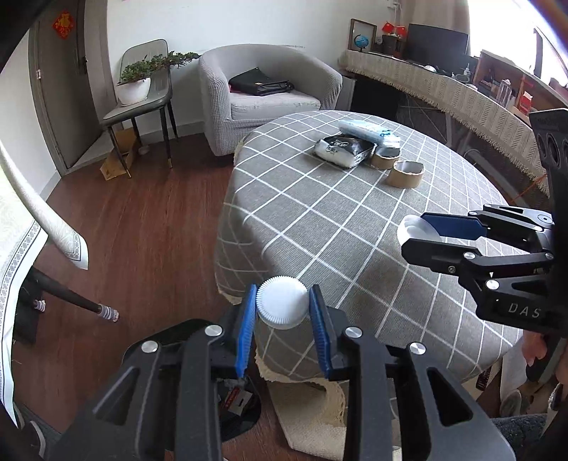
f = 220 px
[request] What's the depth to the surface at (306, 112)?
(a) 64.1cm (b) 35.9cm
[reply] b
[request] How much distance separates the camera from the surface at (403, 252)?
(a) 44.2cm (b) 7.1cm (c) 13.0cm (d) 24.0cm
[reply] c
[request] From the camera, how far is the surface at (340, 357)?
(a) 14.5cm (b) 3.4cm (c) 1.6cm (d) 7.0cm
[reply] d
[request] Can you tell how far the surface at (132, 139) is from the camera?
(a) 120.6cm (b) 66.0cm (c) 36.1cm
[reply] a
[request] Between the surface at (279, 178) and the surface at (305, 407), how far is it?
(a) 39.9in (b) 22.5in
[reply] b
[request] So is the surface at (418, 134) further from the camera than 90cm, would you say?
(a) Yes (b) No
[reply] b
